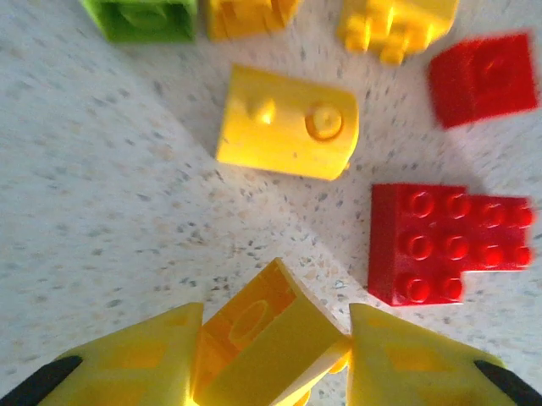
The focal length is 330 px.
Prompt: Which is at less depth: the spot at 381,150 or the tilted yellow brick at 254,326?
Response: The tilted yellow brick at 254,326

Prompt: What's the range from the camera to the spot at 301,123?
Response: Approx. 104 millimeters

Prompt: Can you tell if the spot at 329,236 is more than 180 millimeters away from the camera?
Response: No

